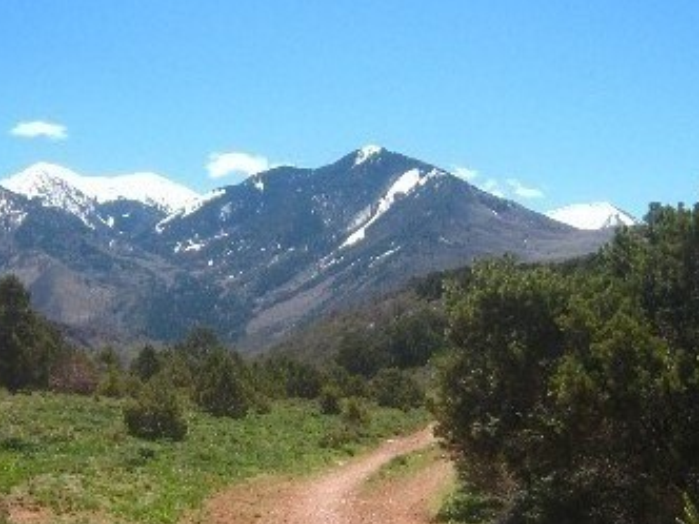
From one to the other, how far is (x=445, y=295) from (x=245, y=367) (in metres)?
33.8

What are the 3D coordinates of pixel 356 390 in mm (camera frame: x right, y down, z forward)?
(365, 7472, 54426)

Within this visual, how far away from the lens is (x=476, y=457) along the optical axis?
17063 mm

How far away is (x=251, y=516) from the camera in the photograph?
18.6m

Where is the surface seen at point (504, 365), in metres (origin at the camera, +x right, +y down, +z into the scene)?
(2.64, 1.83, 16.67)

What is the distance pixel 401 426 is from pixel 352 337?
3708cm

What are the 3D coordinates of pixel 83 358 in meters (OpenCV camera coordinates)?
(-16.00, 5.79, 55.25)

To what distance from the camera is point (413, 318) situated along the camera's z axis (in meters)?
77.8

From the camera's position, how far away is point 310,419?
142ft

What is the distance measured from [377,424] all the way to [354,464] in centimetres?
1212

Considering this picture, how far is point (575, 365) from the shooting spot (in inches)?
567

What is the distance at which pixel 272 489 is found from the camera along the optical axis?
74.6ft

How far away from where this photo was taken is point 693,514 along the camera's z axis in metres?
1.28

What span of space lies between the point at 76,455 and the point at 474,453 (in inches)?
505

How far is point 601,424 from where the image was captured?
14.5m

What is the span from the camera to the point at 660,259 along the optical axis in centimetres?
1510
